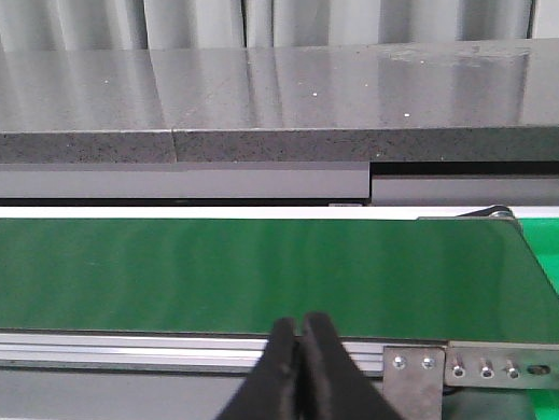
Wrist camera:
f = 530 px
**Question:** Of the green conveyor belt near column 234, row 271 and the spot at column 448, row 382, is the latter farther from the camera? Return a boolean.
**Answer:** False

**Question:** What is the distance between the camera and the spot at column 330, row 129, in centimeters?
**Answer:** Estimated at 57.7 cm.

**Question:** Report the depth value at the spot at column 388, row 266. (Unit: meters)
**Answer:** 0.365 m from the camera.

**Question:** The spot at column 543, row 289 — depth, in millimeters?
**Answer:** Estimated at 331 mm.

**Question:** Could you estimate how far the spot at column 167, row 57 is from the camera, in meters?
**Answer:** Somewhere near 1.073 m.

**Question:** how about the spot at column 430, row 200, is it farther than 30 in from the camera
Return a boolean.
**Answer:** False

